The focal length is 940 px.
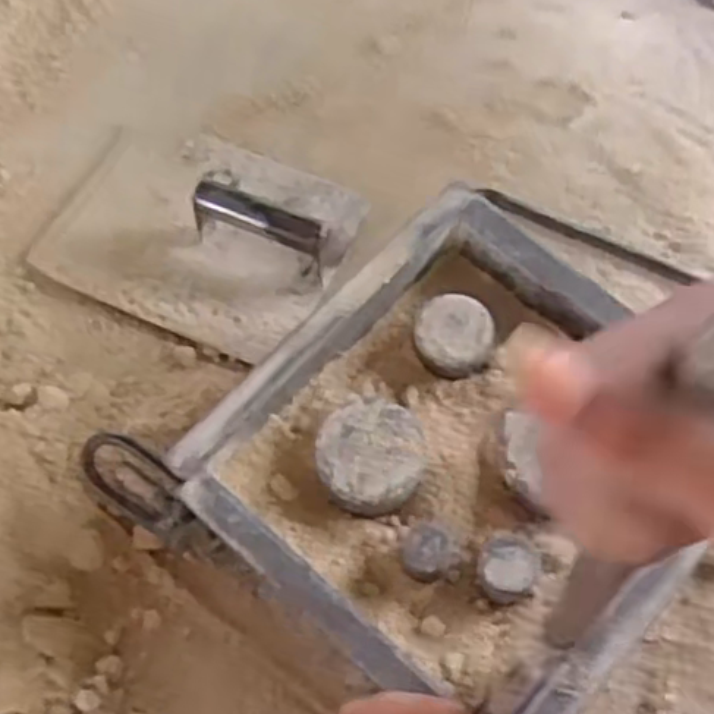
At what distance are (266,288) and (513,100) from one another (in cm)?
27.4

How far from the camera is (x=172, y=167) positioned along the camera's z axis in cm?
71.6

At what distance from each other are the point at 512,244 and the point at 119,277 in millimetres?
284

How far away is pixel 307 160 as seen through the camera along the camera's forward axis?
0.719m

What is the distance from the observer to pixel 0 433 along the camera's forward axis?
0.570 metres

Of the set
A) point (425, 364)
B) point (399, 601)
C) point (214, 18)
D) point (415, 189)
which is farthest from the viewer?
point (214, 18)

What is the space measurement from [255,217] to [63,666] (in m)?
0.304

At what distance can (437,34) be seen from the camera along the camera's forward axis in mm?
801

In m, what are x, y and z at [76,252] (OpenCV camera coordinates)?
(-0.199, -0.074, 0.673)

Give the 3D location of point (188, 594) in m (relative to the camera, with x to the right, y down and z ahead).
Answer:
(-0.103, 0.146, 0.573)

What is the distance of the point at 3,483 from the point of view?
56.6cm

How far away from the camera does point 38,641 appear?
0.538 meters

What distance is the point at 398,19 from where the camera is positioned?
0.806 meters

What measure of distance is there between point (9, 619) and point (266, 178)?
1.176 ft

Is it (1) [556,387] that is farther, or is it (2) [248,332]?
(2) [248,332]

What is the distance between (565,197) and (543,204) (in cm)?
1.9

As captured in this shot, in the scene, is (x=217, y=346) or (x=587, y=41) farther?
(x=587, y=41)

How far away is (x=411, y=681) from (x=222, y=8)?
1.927 feet

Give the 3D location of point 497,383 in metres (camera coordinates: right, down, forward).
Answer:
(0.079, 0.015, 0.524)

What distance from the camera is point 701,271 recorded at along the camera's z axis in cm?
69.4

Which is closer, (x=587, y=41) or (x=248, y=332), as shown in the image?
(x=248, y=332)

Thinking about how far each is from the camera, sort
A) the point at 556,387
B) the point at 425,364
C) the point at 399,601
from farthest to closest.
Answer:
the point at 425,364, the point at 399,601, the point at 556,387

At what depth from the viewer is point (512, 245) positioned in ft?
1.764
